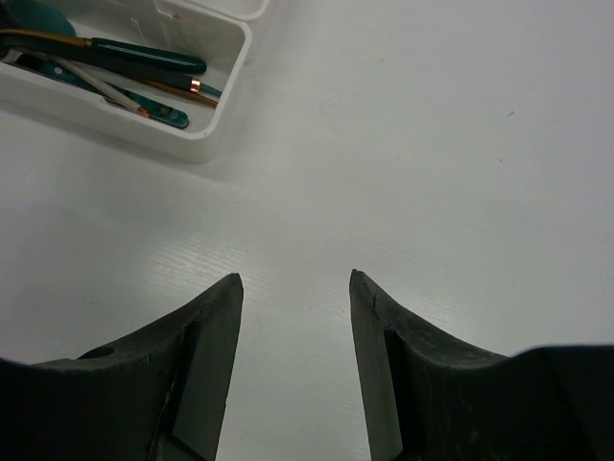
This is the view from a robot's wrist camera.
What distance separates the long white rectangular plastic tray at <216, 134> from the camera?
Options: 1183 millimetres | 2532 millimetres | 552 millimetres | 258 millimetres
258 millimetres
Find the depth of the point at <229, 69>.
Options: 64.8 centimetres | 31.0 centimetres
31.0 centimetres
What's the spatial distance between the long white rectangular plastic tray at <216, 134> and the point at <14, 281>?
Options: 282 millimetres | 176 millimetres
176 millimetres
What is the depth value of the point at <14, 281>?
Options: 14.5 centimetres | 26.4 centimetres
26.4 centimetres
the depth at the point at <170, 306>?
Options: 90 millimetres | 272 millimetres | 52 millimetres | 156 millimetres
272 millimetres
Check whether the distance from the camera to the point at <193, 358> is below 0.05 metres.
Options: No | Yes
No
